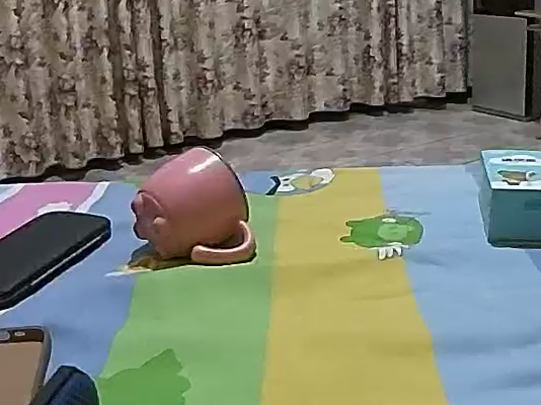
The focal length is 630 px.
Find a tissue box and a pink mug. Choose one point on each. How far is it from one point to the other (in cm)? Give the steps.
Tissue box: pixel (528, 189), depth: about 46.8 cm
Pink mug: pixel (189, 208), depth: about 45.8 cm
Offset across the image: about 25.7 cm
Depth offset = 46.8 - 45.8 = 1.0 cm
Distance = sqrt(offset across the image^2 + depth offset^2) = sqrt(25.7^2 + 1.0^2) = 25.7 cm
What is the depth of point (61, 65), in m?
2.181
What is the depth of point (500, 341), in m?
0.351
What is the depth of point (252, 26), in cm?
263.5
